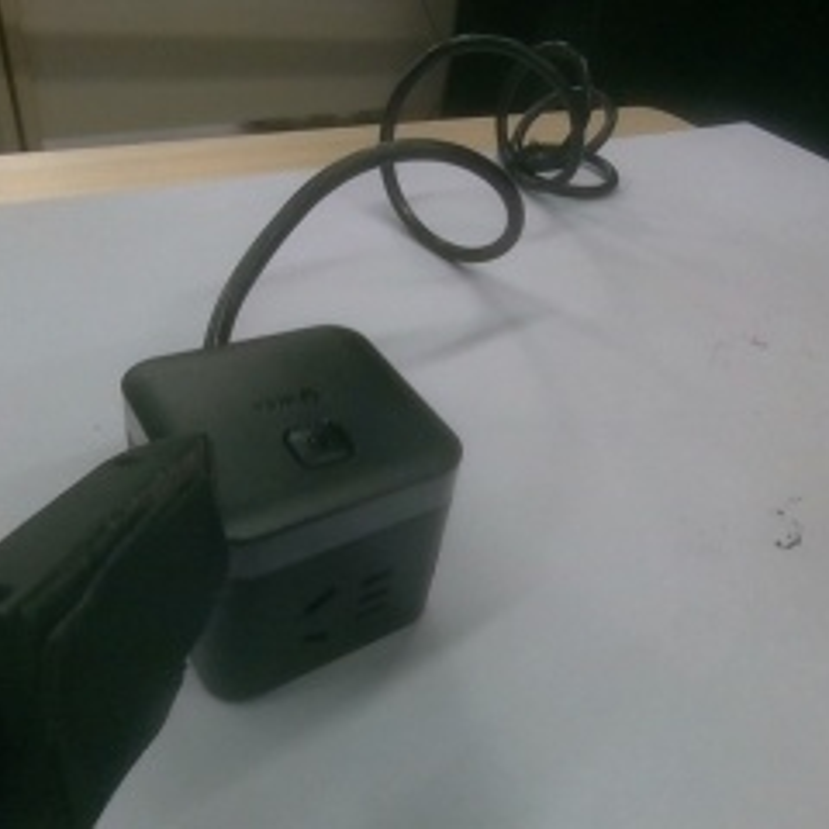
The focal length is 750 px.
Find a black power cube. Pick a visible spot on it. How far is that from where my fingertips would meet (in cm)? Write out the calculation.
Where the fingertips would meet: pixel (547, 464), depth ~ 11.4 cm
Black power cube: pixel (340, 454), depth ~ 15.4 cm
Ahead = object depth - fingertip depth = 15.4 - 11.4 = 4.0 cm
Right of the fingertips ~ -3.9 cm
Down from the fingertips ~ 0.1 cm
Distance = sqrt(ahead**2 + right**2 + down**2) = sqrt(4.0**2 + (-3.9)**2 + 0.1**2) = 5.6 cm
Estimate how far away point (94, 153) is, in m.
0.41
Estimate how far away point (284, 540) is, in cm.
14.3
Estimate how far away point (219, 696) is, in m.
0.17
